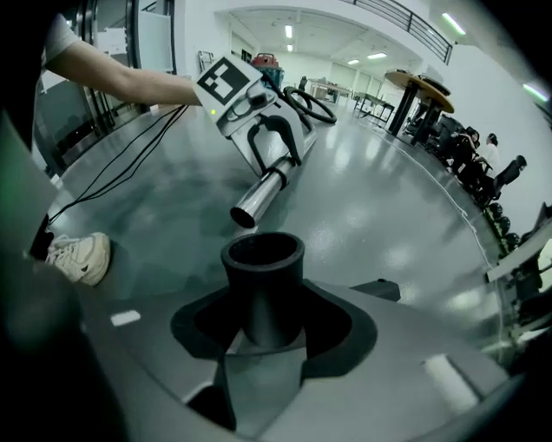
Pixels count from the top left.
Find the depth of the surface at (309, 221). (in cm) ~24.4 cm.
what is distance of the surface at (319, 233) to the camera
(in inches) ~9.1 in.
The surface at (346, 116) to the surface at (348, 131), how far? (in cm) ~79.9 cm.
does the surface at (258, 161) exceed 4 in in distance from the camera Yes.
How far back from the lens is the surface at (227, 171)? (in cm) ~30.9 cm.
